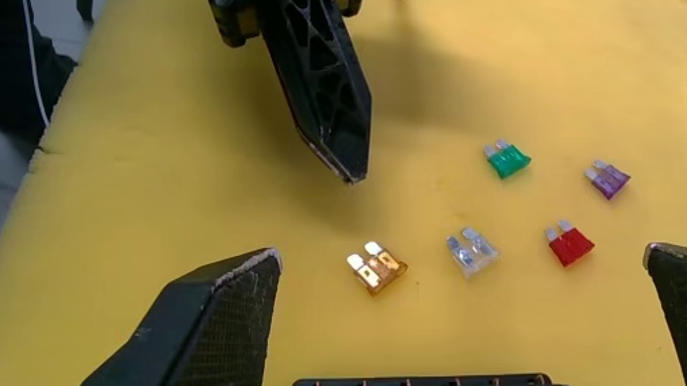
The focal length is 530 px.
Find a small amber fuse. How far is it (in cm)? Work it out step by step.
Position in the image: (380, 270)
Edges: (358, 278), (390, 253)
Span in pixels = sqrt((390 - 358)^2 + (278 - 253)^2) = 41 px
True span: about 1.7 cm
Depth = focal length * true span / span in pixels = 530 * 1.7 / 41 = 22.0 cm
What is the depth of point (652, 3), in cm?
37.2
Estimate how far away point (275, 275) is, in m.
0.106
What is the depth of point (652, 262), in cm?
10.4
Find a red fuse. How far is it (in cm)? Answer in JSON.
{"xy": [572, 245], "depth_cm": 23.6}
